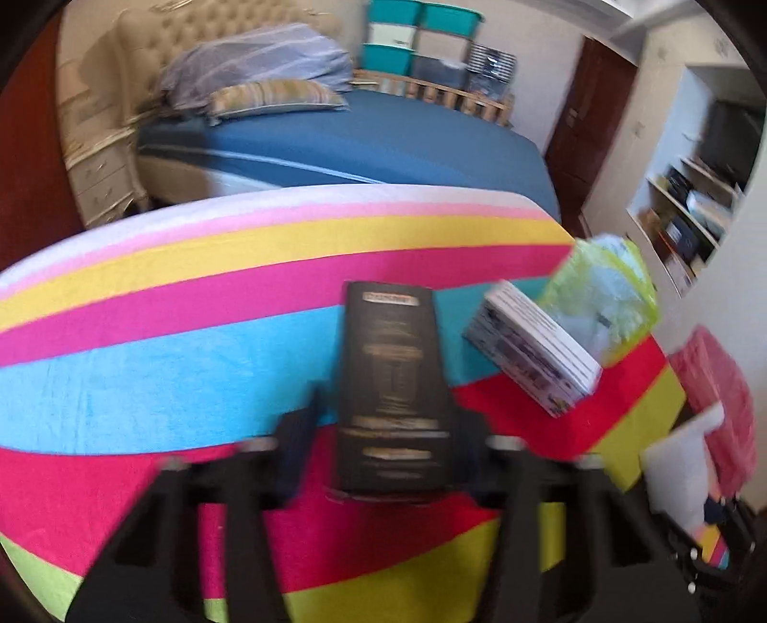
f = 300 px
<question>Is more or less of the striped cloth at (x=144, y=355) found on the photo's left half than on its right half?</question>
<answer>More</answer>
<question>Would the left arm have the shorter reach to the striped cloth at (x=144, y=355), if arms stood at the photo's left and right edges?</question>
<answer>Yes</answer>
